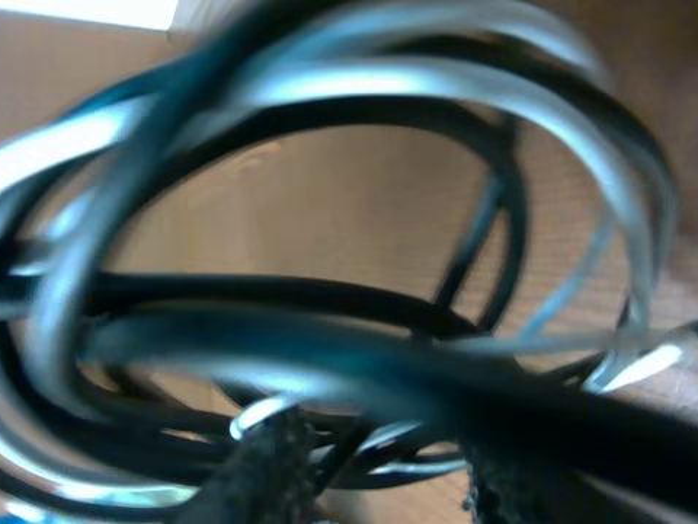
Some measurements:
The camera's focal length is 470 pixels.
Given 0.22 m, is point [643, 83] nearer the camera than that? Yes.
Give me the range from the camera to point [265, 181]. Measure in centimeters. About 51.9 cm.
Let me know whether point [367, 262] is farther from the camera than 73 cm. No.
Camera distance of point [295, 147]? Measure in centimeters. About 43.7 cm.
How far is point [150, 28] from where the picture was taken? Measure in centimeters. About 87.2 cm.
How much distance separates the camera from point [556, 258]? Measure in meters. About 0.205 m.
